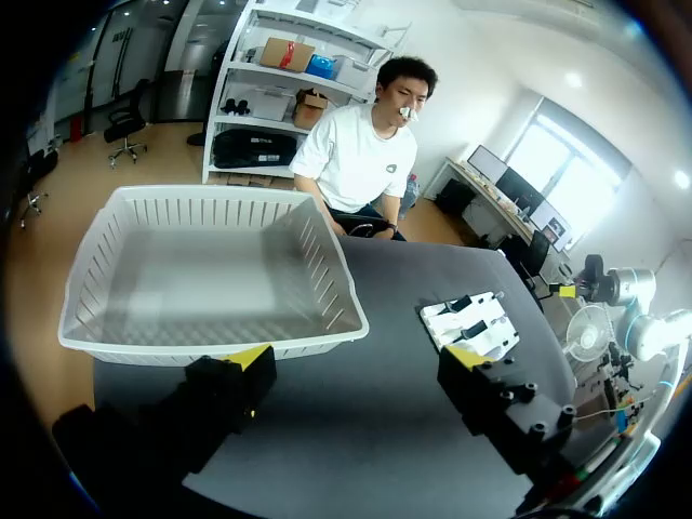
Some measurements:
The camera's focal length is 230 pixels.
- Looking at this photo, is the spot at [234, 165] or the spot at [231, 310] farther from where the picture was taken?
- The spot at [234, 165]
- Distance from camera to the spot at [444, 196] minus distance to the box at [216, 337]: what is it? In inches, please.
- 113.2 inches
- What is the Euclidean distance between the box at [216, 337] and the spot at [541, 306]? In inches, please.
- 91.4 inches
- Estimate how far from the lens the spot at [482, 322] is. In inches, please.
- 14.5 inches
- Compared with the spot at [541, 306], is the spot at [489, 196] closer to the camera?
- No
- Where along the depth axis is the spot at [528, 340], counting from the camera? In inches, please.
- 19.0 inches
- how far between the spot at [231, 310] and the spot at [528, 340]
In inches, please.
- 27.6 inches
